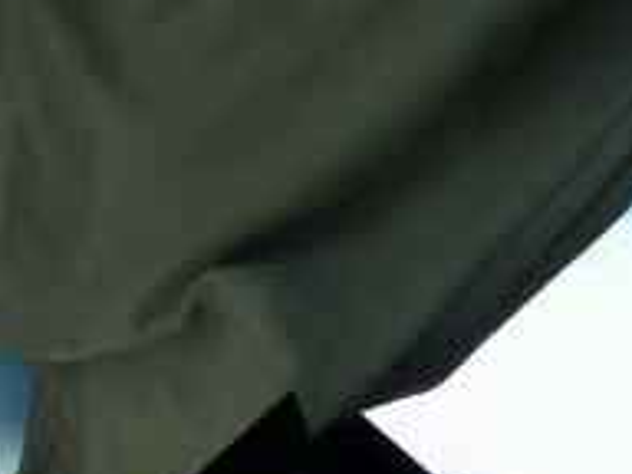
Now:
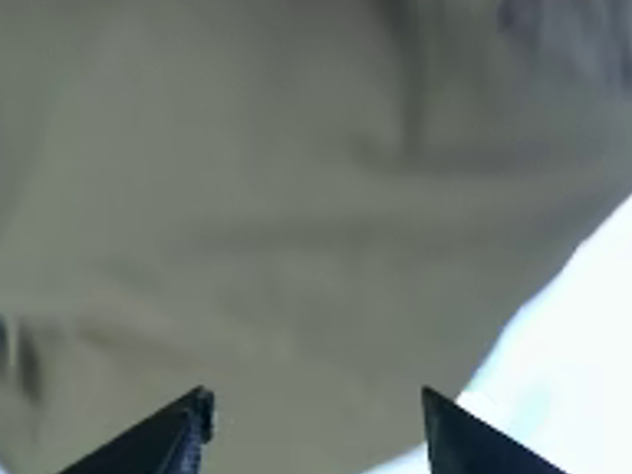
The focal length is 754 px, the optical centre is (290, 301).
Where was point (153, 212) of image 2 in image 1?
[220, 220]
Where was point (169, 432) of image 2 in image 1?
on the gripper
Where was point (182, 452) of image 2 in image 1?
on the gripper
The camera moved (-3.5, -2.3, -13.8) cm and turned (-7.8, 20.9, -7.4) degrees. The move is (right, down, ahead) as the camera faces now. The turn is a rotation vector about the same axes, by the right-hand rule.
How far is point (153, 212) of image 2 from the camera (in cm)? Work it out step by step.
Same point in image 1: (220, 220)
Lens distortion: small
Without the rotation = (220, 220) rotated by (7.8, -20.9, 7.4) degrees = (-66, 69)
Parallax in x = -66 - 153 = -219 px
Pixels from centre = -66 - 290 = -356 px
Depth = (focal length × move right - pixels from centre × move ahead) / parallax = (754 × (-3.5) - (-356) × (-13.8)) / (-219) = (-2639 - 4912.8) / (-219) = -7551.8 / (-219) = 34.5 cm
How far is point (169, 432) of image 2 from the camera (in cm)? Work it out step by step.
Same point in image 1: it moves with the camera, so can't triangulate
Depth ≈ 16.1 cm
